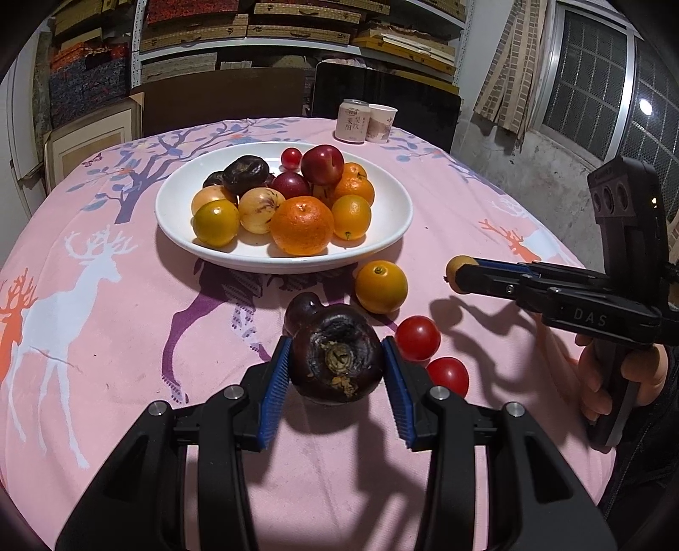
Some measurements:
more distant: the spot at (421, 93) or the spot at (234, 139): The spot at (421, 93)
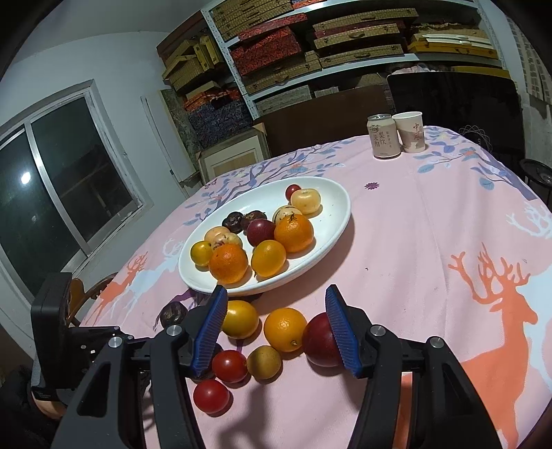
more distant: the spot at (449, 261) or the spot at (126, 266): The spot at (126, 266)
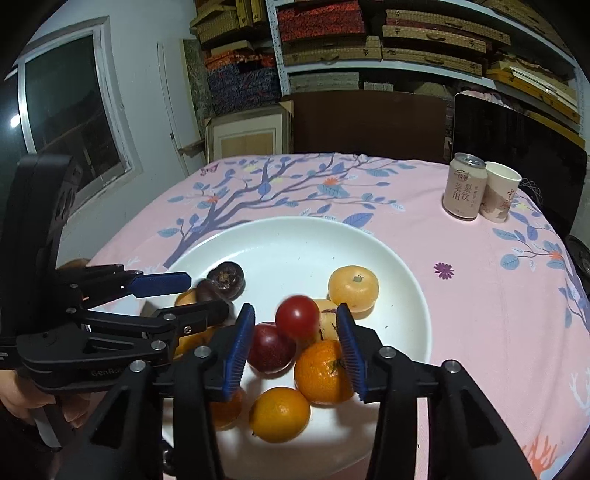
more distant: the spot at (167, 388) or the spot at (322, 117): The spot at (322, 117)
